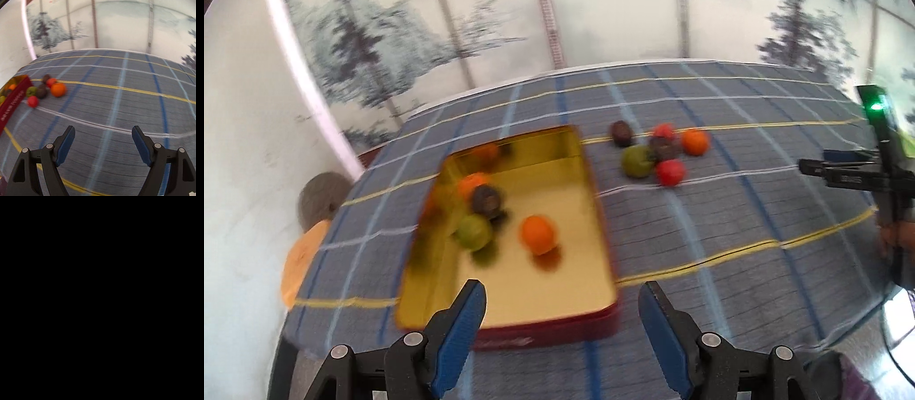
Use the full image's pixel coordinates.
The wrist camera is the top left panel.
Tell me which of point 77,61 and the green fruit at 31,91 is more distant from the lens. point 77,61
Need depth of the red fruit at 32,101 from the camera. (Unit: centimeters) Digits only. 18.7
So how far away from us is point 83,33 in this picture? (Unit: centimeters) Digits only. 84.0
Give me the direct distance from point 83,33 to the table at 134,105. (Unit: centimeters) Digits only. 101.7
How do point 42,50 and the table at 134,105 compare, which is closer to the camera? table at 134,105
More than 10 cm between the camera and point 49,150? no
